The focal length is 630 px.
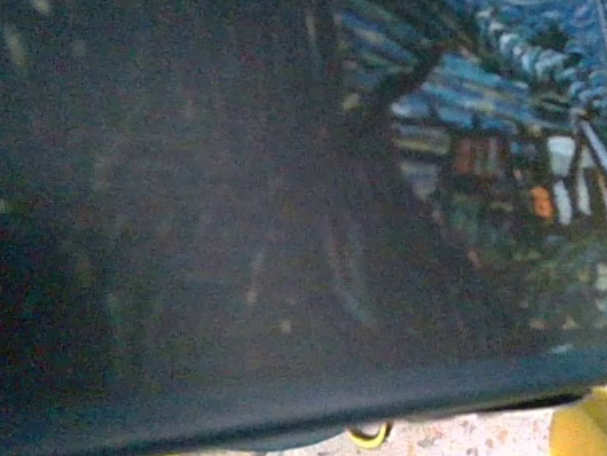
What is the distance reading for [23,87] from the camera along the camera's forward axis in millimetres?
31

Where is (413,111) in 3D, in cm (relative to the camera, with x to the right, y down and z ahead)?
(0.8, -0.8, 4.4)

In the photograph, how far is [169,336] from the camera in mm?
32

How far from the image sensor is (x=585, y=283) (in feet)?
0.165

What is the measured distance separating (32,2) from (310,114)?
0.055 feet

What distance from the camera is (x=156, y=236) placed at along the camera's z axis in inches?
1.30

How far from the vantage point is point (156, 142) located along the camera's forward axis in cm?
3.4

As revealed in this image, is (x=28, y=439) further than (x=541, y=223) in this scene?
No

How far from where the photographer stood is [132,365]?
0.103 feet

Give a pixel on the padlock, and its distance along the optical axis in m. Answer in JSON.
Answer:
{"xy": [366, 442], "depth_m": 0.123}

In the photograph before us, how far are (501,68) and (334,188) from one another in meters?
0.021

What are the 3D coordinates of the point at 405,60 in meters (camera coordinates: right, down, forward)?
(0.008, -0.012, 0.045)

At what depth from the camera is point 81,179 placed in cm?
3.2

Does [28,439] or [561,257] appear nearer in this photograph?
[28,439]

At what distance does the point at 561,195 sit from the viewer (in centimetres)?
5.1
